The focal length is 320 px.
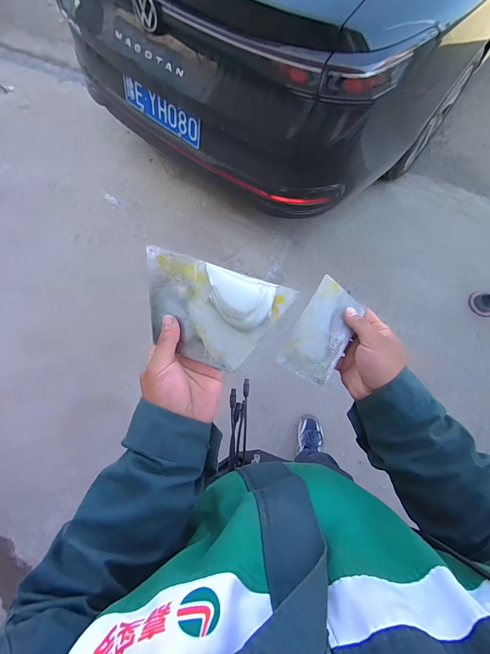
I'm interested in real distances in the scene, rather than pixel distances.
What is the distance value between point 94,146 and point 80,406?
162.4cm

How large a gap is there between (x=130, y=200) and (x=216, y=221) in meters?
0.54

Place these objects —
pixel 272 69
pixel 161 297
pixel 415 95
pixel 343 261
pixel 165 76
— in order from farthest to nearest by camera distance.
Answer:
pixel 343 261, pixel 415 95, pixel 165 76, pixel 272 69, pixel 161 297

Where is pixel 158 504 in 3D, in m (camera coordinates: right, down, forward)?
(-0.082, 0.167, 0.303)

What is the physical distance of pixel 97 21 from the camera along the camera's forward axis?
1583mm

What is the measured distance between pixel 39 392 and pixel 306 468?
4.722 feet

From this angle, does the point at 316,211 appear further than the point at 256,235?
No

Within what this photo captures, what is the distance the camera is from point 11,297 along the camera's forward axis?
1.53m

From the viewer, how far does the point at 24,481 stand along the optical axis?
1.35m

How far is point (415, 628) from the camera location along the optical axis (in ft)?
0.68

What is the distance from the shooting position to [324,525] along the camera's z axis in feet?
1.03

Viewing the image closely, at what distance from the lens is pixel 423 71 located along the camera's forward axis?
1.24 metres

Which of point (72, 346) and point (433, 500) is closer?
point (433, 500)

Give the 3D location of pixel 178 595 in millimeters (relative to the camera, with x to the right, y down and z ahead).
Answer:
(-45, 182, 218)

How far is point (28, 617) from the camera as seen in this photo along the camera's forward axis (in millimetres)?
274

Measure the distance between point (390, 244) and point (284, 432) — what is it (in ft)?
3.73

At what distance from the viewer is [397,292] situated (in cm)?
166.8

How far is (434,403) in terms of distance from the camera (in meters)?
0.38

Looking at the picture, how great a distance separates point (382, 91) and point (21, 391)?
1.82 meters

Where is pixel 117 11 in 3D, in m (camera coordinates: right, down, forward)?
(-0.643, -1.585, 1.612)

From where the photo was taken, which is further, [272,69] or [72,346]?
[72,346]

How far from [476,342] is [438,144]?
1.28 meters

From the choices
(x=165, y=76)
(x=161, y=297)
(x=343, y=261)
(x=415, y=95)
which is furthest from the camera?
(x=343, y=261)
